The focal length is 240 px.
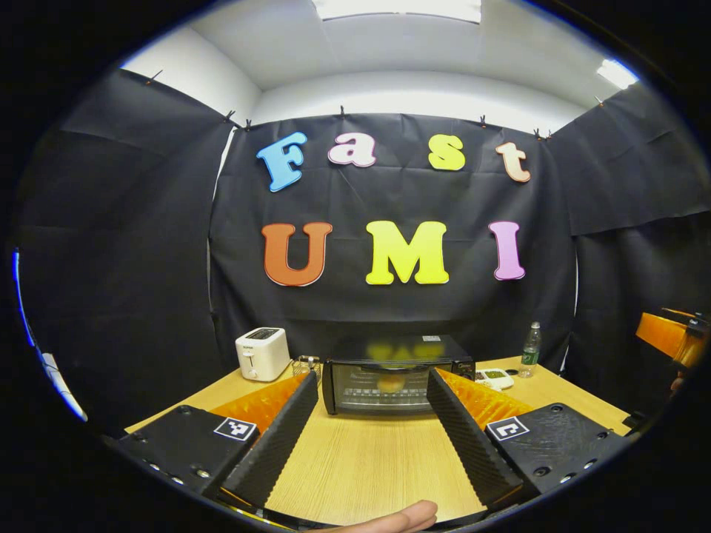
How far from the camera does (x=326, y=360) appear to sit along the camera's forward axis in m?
0.47

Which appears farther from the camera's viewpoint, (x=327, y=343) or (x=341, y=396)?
(x=327, y=343)

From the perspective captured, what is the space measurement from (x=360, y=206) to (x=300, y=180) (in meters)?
0.33

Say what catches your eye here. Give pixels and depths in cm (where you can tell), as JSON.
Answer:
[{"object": "black electric oven", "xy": [394, 374], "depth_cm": 45.6}, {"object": "plastic bottle", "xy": [531, 348], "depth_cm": 53.8}, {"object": "wooden table", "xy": [364, 467]}, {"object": "white toaster", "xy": [262, 353], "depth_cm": 63.5}]

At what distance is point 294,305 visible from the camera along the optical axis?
0.96 metres

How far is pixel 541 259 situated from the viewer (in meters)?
0.84

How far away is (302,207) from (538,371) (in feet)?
3.94

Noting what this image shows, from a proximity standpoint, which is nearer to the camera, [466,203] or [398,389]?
[398,389]

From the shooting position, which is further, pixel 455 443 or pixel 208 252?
pixel 208 252

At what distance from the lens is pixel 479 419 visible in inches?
2.86

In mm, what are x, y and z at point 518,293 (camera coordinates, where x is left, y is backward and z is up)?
(-709, -853, -132)

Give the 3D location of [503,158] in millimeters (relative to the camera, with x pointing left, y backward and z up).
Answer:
(-728, -898, 628)

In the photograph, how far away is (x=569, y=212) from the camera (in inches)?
30.86

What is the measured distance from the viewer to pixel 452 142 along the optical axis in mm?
974

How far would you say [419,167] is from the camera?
0.98m

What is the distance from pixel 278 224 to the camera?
1.01 metres

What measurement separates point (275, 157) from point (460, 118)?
104.6cm

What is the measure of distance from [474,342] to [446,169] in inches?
35.32
